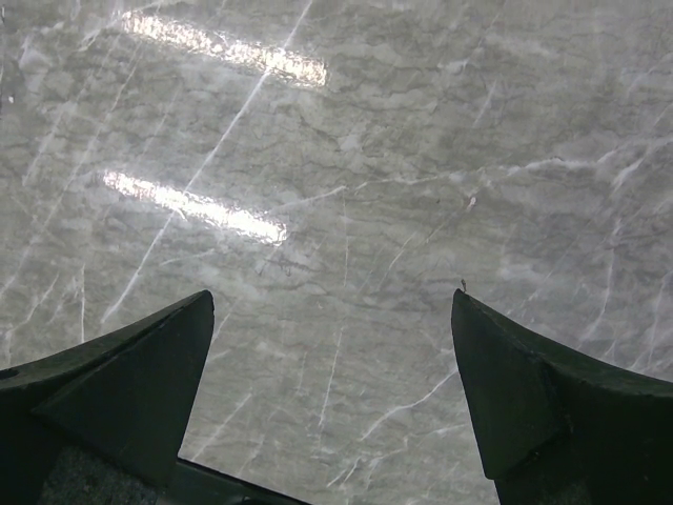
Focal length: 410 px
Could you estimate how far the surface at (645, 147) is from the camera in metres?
0.245
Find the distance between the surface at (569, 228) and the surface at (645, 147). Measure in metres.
0.062
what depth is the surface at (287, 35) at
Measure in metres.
0.256
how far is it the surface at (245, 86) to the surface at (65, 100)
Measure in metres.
0.132
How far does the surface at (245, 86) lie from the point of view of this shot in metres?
0.267
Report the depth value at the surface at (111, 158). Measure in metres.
0.293
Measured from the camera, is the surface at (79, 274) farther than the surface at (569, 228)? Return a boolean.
true
